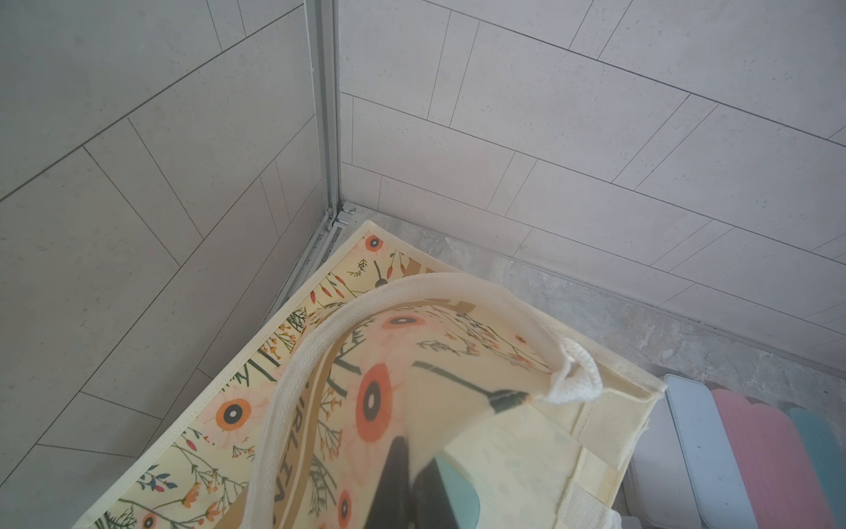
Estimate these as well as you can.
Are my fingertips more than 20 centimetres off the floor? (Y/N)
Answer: Y
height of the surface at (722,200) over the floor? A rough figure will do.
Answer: About 23 centimetres
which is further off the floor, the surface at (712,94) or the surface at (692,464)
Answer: The surface at (712,94)
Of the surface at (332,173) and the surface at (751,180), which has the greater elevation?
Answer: The surface at (751,180)
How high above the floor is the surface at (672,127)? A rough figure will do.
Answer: About 29 centimetres
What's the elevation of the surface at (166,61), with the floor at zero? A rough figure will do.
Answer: About 28 centimetres
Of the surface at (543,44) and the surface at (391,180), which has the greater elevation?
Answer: The surface at (543,44)
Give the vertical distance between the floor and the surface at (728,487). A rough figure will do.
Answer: About 0 centimetres
